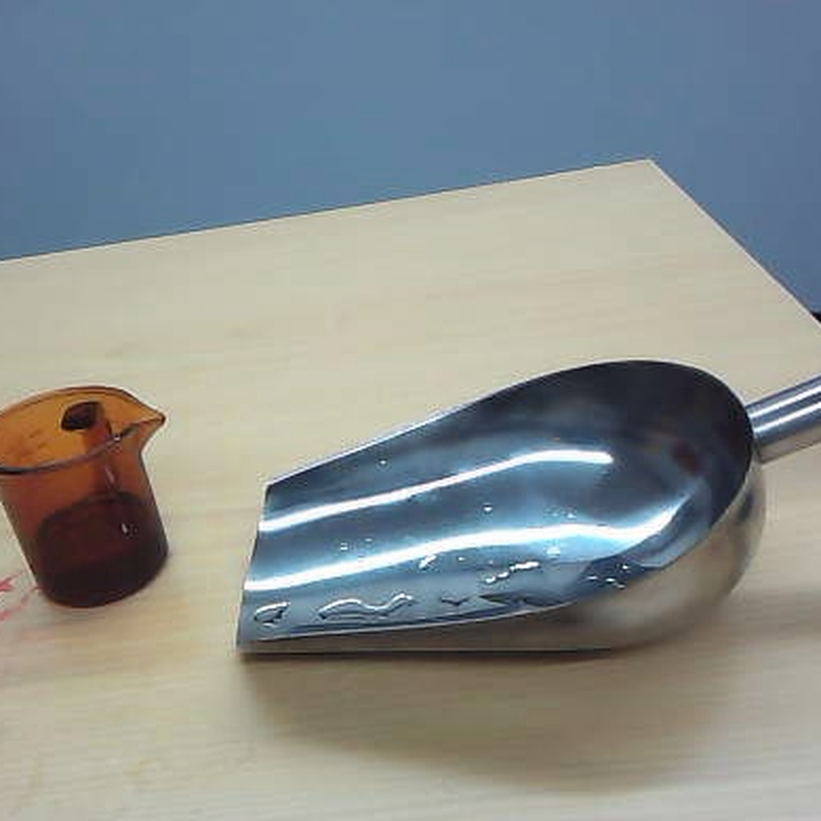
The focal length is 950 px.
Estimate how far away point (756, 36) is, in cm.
167.6
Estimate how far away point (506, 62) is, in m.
1.65
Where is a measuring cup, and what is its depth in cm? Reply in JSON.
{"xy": [78, 485], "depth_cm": 32.3}
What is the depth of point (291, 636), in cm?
30.4
